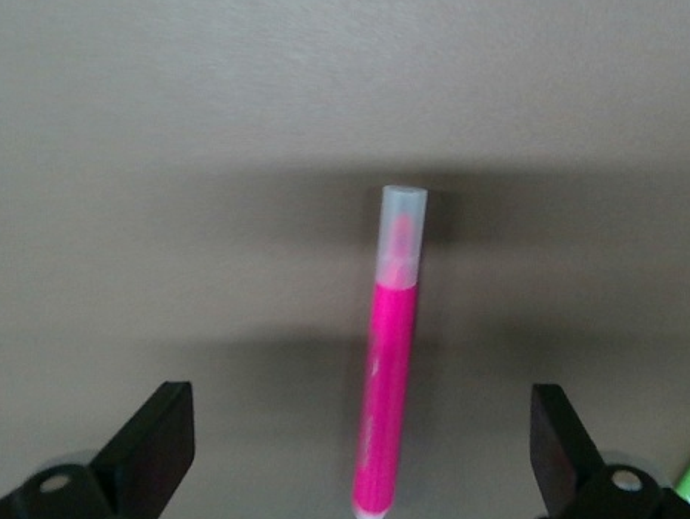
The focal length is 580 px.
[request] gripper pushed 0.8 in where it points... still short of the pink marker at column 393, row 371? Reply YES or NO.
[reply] YES
